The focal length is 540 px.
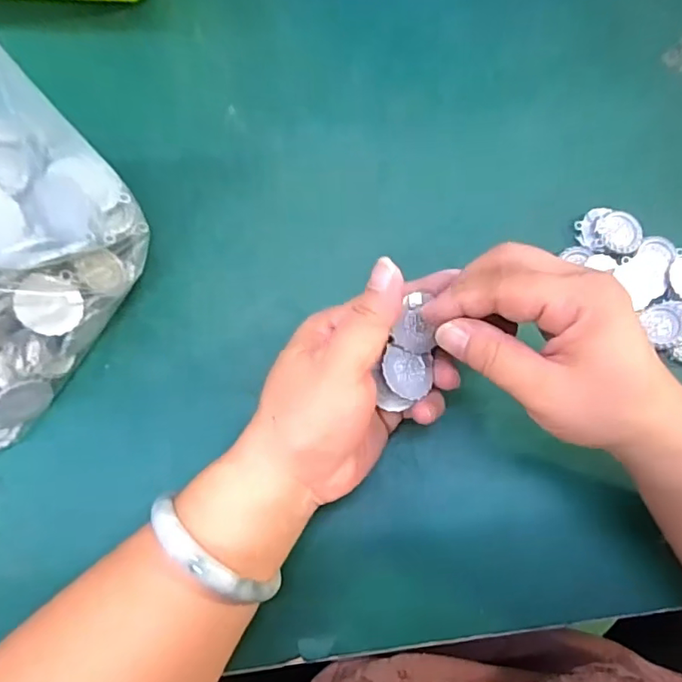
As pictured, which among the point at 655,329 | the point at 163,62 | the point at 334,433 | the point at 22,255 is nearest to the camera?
the point at 334,433

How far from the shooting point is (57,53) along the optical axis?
37.3cm

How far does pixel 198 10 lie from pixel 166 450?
0.890 feet

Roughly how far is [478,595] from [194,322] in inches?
8.68

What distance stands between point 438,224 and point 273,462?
183 millimetres

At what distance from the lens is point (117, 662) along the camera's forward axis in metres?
0.217

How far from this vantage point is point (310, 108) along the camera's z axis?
1.189ft

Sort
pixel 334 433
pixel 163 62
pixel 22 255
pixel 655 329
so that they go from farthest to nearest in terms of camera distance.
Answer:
pixel 163 62
pixel 655 329
pixel 22 255
pixel 334 433

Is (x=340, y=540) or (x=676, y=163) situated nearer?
(x=340, y=540)

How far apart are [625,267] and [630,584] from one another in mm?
187

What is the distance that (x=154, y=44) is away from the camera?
38.3 cm

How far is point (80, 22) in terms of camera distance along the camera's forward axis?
15.03 inches

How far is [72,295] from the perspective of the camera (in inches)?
11.69

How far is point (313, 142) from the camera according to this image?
35.7 cm

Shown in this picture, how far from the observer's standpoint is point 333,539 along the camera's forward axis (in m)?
0.288

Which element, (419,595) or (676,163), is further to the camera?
(676,163)

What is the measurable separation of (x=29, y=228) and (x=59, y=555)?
0.532 feet

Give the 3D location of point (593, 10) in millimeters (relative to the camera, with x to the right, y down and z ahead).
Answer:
(174, -220, 377)

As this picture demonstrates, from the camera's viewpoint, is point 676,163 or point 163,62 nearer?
point 676,163

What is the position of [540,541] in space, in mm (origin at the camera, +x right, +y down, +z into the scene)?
(112, 113, 277)

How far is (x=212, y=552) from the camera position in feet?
0.746

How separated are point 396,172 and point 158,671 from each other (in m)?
0.291

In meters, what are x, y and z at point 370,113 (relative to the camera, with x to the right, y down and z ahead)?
(0.023, -0.136, 0.359)
